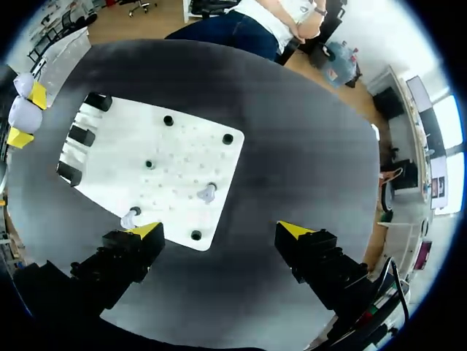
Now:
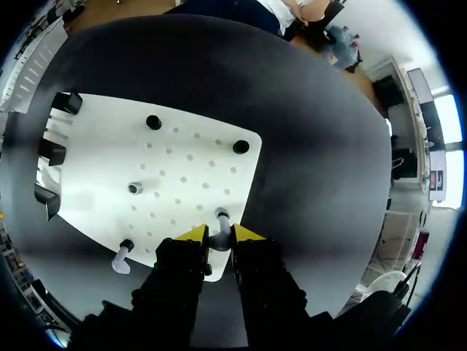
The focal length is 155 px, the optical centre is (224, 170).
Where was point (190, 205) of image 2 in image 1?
[189, 179]
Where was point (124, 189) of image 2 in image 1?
[140, 166]
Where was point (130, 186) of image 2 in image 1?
[147, 162]
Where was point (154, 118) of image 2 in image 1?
[169, 118]
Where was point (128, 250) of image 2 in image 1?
[136, 213]
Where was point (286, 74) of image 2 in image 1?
[269, 89]
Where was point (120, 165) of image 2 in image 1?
[139, 149]
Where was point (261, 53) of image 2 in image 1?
[250, 73]
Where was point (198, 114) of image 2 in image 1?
[199, 117]
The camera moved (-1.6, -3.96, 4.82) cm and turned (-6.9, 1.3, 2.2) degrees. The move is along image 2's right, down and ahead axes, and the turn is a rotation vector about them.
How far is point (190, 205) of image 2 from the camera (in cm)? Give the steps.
Same point in image 1: (189, 179)
Lens distortion: small
Corrected for the turn = (189, 179) rotated by (6.9, -1.3, -2.2) degrees = (185, 162)
Shift in y = 162 - 205 = -43 px
Pixels from centre = 162 - 170 = -8 px
Depth = (focal length * move down - pixels from centre * move ahead) / shift = (155 * (-3.96) - (-8) * 4.82) / (-43) = (-613.8 - (-38.56)) / (-43) = -575.24 / (-43) = 13.4 cm
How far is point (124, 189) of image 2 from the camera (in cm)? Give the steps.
Same point in image 1: (140, 166)
Lens distortion: too large to triangulate
Depth by eye ≈ 12.2 cm
